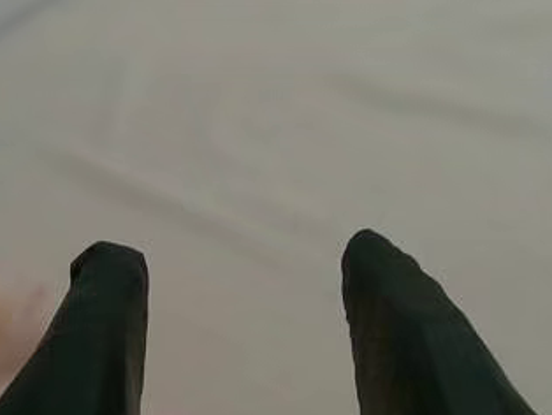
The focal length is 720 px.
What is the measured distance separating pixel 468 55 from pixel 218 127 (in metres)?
0.238

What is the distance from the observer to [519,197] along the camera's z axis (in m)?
0.553

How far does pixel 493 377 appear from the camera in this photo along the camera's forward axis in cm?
7.5

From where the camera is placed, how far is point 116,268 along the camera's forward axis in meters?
0.092

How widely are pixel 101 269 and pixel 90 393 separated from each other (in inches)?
1.03

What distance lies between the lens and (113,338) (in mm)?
75

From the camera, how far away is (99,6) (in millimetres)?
802

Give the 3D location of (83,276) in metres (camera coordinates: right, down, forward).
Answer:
(-0.025, 0.009, 0.091)

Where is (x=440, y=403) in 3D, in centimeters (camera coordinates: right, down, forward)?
(1.5, 1.9, 7.2)

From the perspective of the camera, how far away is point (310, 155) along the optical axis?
60.1 centimetres

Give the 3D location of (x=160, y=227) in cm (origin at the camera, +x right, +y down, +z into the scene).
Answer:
(-9.3, 1.6, 56.1)

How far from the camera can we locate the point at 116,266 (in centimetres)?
9.3

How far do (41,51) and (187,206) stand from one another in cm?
30.9

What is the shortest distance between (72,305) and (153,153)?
54.7 centimetres

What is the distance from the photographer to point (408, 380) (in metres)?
0.077

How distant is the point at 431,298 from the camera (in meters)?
0.088
